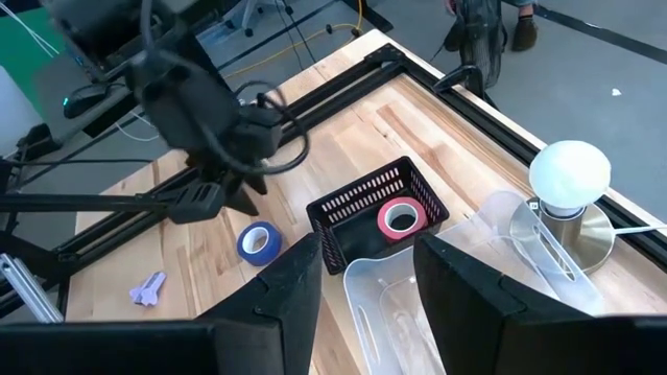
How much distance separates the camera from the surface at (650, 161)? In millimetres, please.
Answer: roughly 1203 millimetres
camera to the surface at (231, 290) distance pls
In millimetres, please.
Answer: roughly 491 millimetres
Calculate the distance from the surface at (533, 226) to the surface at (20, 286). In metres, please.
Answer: roughly 0.744 metres
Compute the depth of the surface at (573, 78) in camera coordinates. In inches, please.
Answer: roughly 60.1 inches
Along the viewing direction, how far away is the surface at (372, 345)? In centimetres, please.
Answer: roughly 34.5 centimetres
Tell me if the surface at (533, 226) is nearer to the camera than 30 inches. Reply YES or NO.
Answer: YES
